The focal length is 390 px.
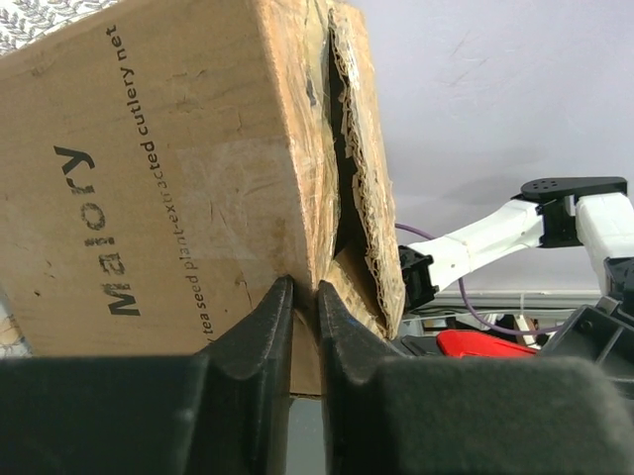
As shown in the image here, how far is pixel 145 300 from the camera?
0.575 ft

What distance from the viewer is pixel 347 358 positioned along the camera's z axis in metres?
0.074

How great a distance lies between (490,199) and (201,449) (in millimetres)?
773

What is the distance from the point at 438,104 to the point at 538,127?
0.164 meters

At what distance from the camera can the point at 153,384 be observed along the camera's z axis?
0.032 m

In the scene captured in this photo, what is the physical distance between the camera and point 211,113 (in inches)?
4.95

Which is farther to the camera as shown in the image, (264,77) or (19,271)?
(19,271)

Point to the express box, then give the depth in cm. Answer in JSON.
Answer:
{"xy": [178, 189], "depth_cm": 14.2}

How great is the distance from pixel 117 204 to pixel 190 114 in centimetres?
5.5

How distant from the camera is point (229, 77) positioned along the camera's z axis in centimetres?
11.9

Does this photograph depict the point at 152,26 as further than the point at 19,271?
No

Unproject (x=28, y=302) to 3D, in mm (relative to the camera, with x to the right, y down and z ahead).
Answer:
(-163, 35, 222)

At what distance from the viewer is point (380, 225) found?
0.179m

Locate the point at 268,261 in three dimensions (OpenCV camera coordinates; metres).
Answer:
(-0.014, 0.007, 0.138)

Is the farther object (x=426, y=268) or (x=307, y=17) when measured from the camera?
(x=426, y=268)

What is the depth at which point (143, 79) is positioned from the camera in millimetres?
131

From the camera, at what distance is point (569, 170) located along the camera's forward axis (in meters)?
0.642

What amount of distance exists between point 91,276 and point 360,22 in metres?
0.173
